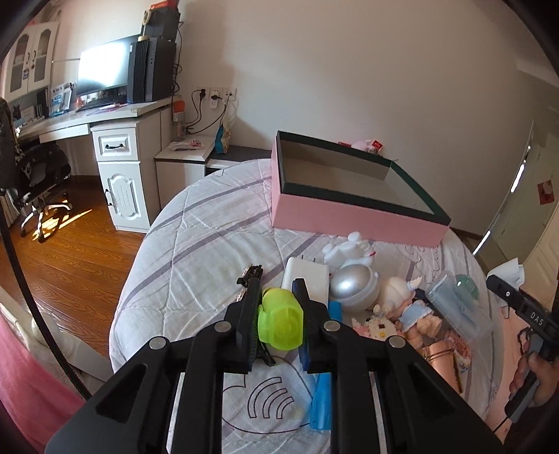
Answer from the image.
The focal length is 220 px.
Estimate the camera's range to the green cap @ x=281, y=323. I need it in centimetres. 8.1 centimetres
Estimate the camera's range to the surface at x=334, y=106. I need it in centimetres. 120.1 centimetres
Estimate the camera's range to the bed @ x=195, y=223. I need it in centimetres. 22.7 centimetres
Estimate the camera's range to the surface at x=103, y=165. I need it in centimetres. 80.8 centimetres
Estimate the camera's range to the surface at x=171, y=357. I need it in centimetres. 6.0 centimetres
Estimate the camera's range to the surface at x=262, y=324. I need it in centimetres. 8.8 centimetres
